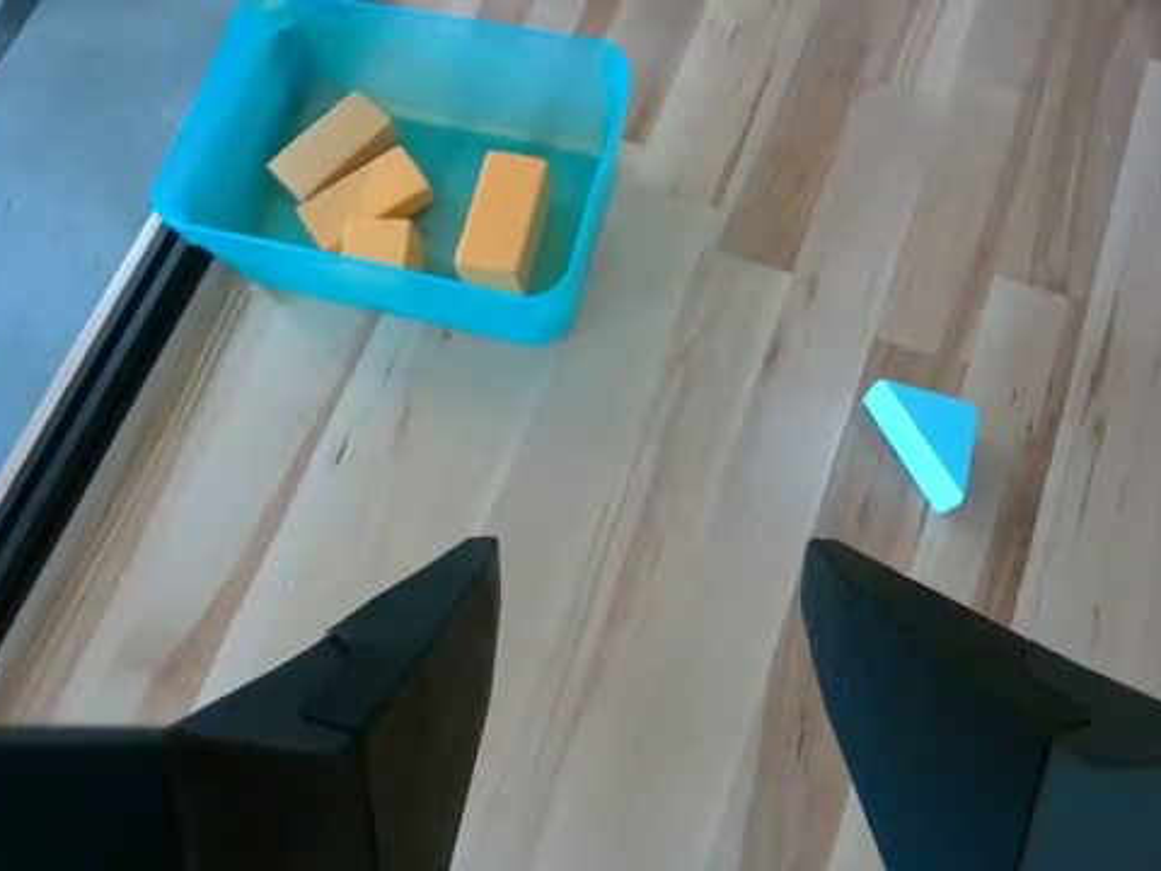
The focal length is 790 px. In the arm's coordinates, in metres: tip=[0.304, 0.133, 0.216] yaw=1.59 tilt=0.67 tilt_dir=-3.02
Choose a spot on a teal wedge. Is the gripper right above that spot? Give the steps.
Teal wedge: at (927, 446)
Going straight down, the gripper lands at: (664, 659)
Gap right in the image ≈ 0.110 m
Gap up in the image ≈ 0.081 m
Image right, in the arm's axes = (cos(yaw), sin(yaw)) = (cos(1.59), sin(1.59)) = (-0.019, 1.000)
Image up, in the arm's axes = (-sin(yaw), cos(yaw)) = (-1.000, -0.019)
Move = gap right * image right + gap up * image up = 0.110 * (-0.019, 1.000) + 0.081 * (-1.000, -0.019) = (-0.083, 0.108) m
Target = tip + move = (0.304, 0.133) + (-0.083, 0.108) = (0.221, 0.241) m
Length of the move = sqrt((-0.083)^2 + 0.108^2) = 0.136 m
Lined up (within 0.02 m)? 0.136 >= 0.02, so no
